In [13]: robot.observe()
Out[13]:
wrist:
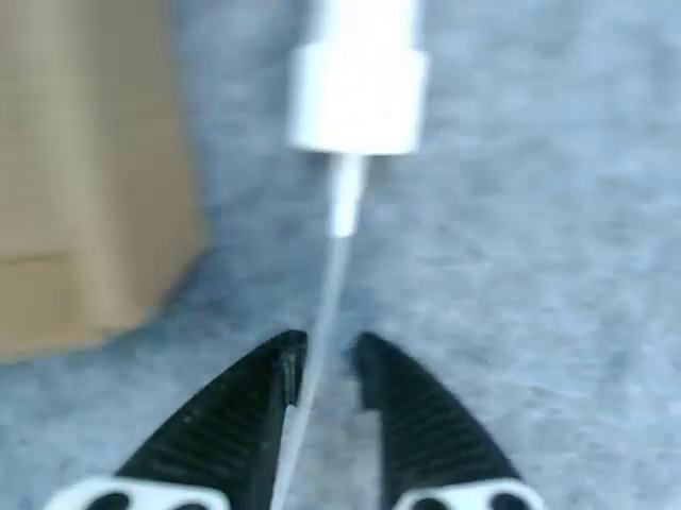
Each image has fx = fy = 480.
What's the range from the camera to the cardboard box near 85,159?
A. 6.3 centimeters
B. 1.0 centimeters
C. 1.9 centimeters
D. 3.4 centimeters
A
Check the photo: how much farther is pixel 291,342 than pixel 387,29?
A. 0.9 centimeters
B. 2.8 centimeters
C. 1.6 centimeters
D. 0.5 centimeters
B
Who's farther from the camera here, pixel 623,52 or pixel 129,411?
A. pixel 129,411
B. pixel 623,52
A
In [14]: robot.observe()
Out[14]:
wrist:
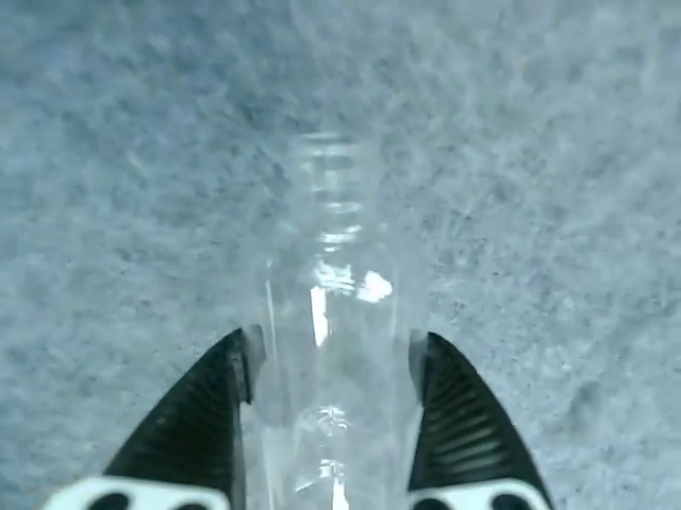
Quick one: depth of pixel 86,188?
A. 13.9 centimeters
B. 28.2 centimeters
A
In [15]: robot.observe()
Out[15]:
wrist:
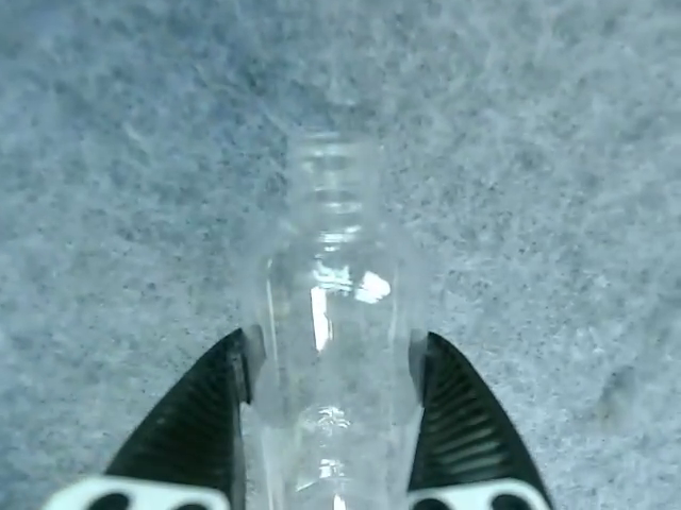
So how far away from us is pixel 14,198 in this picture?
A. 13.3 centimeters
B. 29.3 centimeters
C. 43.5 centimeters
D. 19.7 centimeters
A
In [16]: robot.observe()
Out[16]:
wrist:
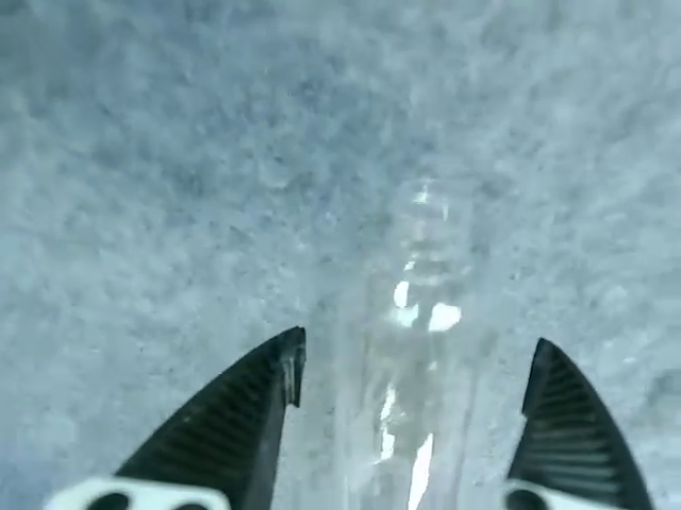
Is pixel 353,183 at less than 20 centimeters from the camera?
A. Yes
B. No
A
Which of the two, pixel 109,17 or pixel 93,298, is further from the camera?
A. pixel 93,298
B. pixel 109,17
A
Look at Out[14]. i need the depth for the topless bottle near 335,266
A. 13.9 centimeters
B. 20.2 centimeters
A
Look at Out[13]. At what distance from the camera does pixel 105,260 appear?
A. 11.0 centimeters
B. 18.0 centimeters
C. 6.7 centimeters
C
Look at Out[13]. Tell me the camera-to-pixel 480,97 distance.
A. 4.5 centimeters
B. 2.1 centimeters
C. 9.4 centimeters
C
